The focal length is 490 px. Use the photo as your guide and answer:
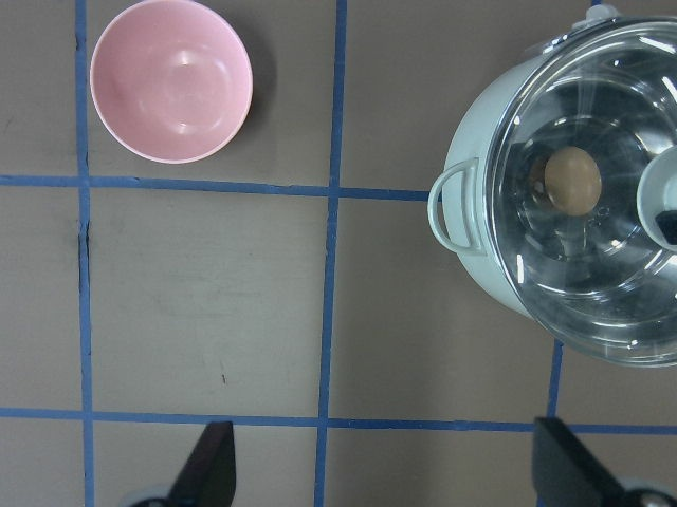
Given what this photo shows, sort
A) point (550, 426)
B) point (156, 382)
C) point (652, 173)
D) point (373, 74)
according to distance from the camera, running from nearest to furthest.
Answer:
point (550, 426) → point (652, 173) → point (373, 74) → point (156, 382)

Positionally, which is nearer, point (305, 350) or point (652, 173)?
point (652, 173)

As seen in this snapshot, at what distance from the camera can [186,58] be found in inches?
17.59

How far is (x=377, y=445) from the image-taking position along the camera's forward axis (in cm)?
51.2

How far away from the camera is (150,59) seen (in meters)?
0.440

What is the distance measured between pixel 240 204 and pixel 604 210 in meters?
0.338

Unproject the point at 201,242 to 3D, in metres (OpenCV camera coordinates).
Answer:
(-0.139, -0.010, 0.479)

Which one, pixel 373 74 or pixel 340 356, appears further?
pixel 340 356

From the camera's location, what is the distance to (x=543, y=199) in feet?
1.411

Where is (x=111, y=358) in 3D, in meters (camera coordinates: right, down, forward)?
(-0.233, 0.107, 0.491)

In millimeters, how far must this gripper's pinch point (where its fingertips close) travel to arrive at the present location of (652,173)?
270

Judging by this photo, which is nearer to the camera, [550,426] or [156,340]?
[550,426]

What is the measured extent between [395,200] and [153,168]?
0.769ft

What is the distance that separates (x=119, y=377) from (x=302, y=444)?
198 mm

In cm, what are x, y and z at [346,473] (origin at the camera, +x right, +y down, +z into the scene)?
(0.3, 23.3, 51.4)

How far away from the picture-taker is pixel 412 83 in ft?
1.531

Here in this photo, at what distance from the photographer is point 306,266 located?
48.6 centimetres

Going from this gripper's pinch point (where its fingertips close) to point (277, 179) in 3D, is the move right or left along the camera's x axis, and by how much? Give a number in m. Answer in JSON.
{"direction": "left", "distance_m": 0.075}

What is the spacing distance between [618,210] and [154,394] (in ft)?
1.575

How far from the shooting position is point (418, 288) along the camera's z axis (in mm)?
492

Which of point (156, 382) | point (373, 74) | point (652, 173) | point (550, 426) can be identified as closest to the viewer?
point (550, 426)

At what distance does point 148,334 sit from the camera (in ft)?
1.605

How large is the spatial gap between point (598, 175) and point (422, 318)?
8.12 inches

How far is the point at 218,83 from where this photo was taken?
0.451m

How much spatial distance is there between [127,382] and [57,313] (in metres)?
0.097

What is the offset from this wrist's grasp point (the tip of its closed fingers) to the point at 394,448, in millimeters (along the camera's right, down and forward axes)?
(41, 147, 352)

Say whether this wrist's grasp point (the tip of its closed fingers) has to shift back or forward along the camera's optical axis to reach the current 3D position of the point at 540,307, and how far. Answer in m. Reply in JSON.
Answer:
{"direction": "forward", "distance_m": 0.201}
